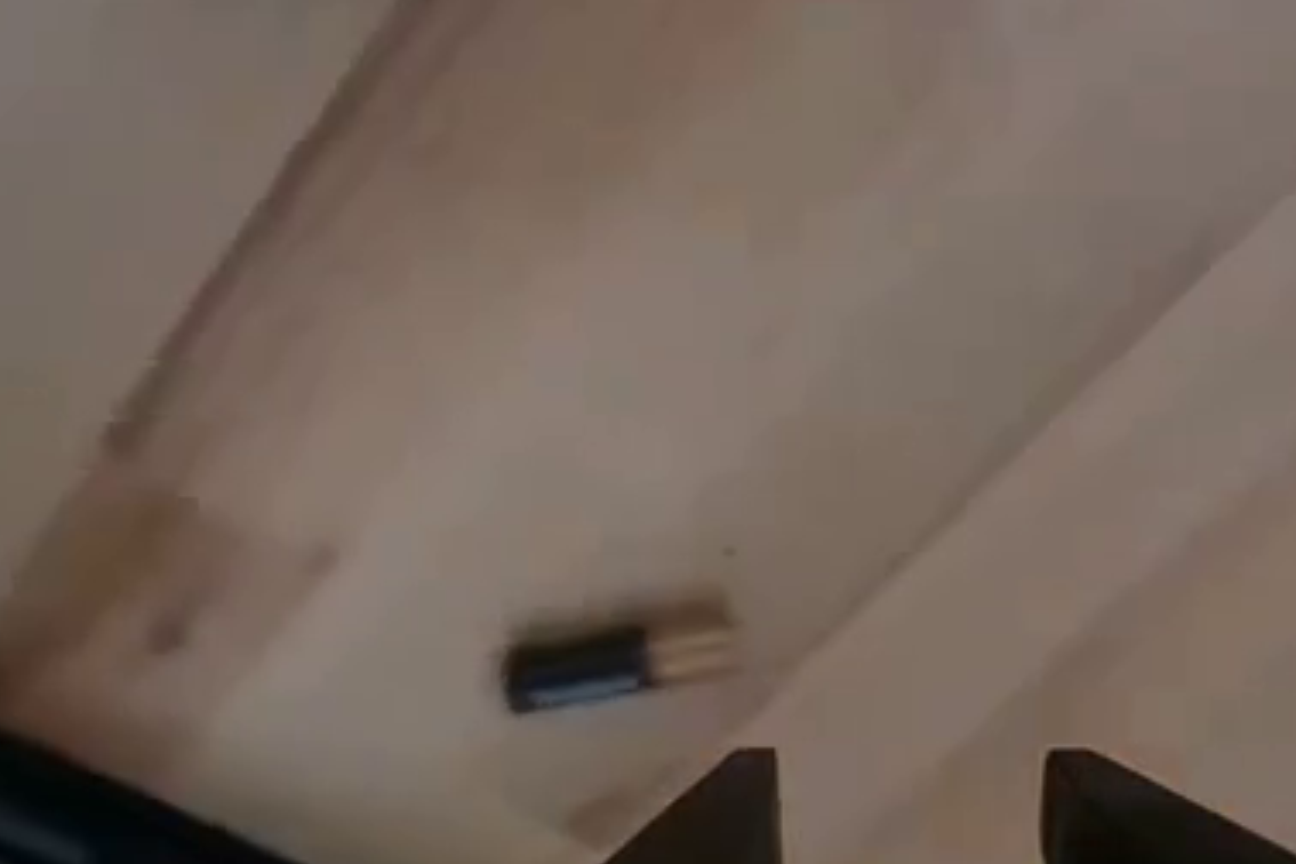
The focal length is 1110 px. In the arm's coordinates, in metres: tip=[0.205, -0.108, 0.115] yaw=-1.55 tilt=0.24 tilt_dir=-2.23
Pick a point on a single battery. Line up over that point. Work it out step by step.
Single battery: at (618, 663)
Where the gripper would land: (745, 403)
Gap right in the image ≈ -0.029 m
Gap up in the image ≈ -0.054 m
Image right, in the arm's axes = (cos(yaw), sin(yaw)) = (cos(-1.55), sin(-1.55)) = (0.021, -1.000)
Image up, in the arm's axes = (-sin(yaw), cos(yaw)) = (1.000, 0.021)
Move = gap right × image right + gap up × image up = -0.029 × (0.021, -1.000) + (-0.054) × (1.000, 0.021) = (-0.055, 0.028) m
Target = tip + move = (0.205, -0.108) + (-0.055, 0.028) = (0.150, -0.080) m
Distance to move = √((-0.055)² + 0.028²) = 0.062 m
Lined up to begin with (within 0.02 m)? 0.062 ≥ 0.02, so no
